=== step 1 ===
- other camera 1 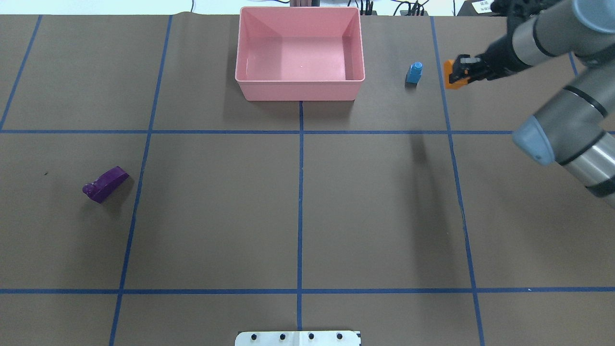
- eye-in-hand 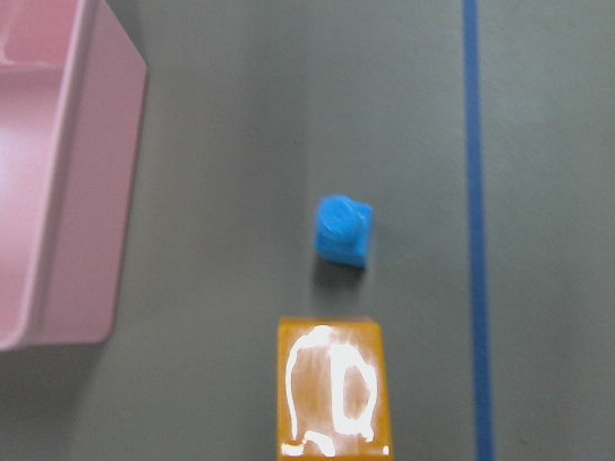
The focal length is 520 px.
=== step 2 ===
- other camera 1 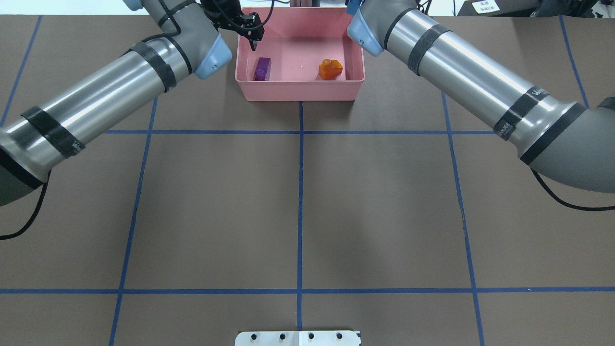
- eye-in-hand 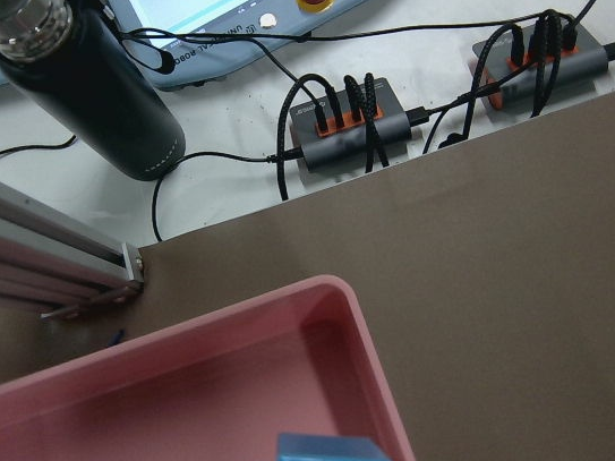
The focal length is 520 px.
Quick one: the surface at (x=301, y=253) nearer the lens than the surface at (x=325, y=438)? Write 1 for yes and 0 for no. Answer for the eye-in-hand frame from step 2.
0
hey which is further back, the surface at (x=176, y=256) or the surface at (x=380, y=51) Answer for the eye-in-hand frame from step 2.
surface at (x=380, y=51)
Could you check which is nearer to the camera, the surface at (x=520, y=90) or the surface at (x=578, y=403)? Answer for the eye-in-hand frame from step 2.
surface at (x=578, y=403)
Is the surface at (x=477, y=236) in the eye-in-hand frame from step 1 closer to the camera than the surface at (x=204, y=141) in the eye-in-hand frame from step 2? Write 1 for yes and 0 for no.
1
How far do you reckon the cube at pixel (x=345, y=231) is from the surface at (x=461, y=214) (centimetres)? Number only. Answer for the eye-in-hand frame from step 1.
9.2
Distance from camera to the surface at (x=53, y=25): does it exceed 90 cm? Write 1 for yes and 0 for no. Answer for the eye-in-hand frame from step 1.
0
